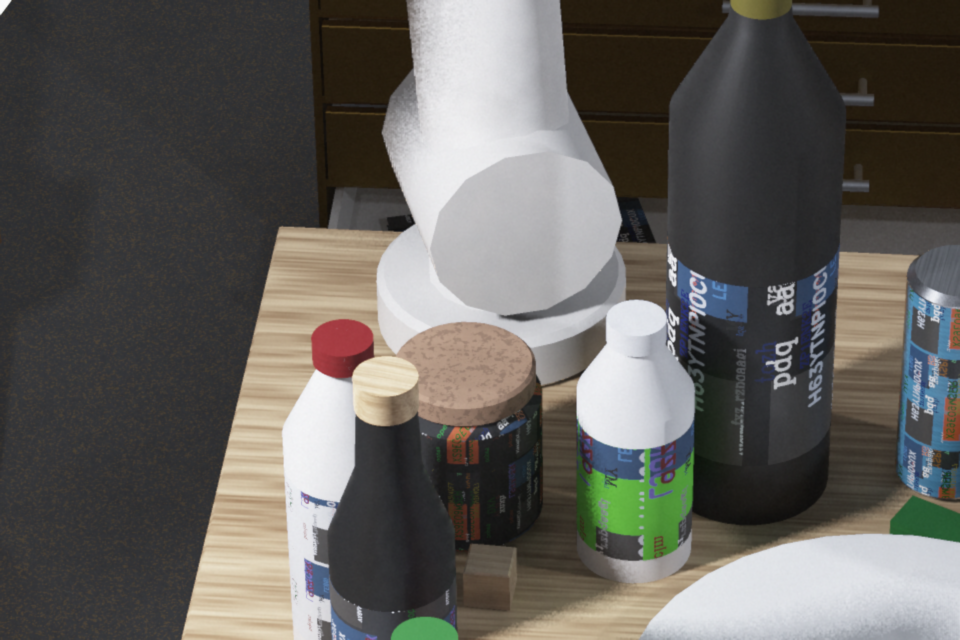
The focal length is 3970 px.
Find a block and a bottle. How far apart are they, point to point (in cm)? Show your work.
Block: at (926, 521), depth ≈ 206.5 cm
Bottle: at (756, 263), depth ≈ 198.3 cm
Difference in the image plane ≈ 16.3 cm
Depth difference = 206.5 - 198.3 = 8.2 cm
Total distance = √(difference in the image plane² + depth difference²) = √(16.3² + 8.2²) = 18.2 cm
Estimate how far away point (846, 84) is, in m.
3.651
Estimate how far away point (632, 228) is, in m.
3.847
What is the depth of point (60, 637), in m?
3.411
